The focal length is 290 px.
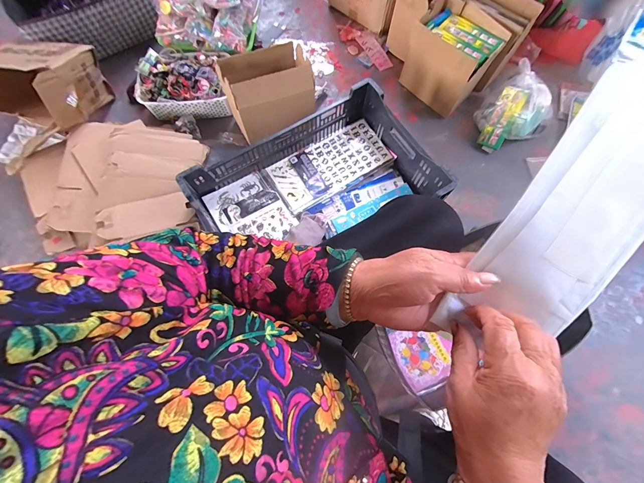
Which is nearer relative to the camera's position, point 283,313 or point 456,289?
point 456,289

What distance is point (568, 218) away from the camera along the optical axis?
234 mm

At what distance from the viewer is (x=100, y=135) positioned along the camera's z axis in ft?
2.905

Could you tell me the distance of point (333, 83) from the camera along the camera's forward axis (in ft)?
3.490

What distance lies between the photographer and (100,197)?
31.81 inches

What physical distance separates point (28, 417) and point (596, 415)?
110.5 centimetres

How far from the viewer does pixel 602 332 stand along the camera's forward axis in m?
0.824

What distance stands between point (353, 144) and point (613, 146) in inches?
29.07

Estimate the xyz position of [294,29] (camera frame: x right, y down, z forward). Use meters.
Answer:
(-0.107, -0.820, 1.136)

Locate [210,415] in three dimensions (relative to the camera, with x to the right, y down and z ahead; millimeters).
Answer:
(-66, 103, 174)

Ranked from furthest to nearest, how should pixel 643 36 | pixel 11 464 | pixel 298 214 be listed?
1. pixel 298 214
2. pixel 643 36
3. pixel 11 464

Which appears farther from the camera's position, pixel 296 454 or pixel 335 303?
pixel 335 303

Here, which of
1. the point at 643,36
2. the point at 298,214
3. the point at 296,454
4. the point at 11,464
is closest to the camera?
the point at 11,464

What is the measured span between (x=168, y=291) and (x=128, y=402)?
8.6 centimetres

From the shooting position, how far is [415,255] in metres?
0.250

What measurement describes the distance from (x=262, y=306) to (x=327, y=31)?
122.9 centimetres

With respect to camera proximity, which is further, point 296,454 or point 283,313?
point 283,313

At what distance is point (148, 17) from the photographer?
1.029 m

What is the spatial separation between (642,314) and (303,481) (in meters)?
1.135

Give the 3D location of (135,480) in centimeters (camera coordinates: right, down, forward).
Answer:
(-8.6, 11.0, 13.5)

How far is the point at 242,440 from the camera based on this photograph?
6.75 inches

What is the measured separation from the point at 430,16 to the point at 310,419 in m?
1.100

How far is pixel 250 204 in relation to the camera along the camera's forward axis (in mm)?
848
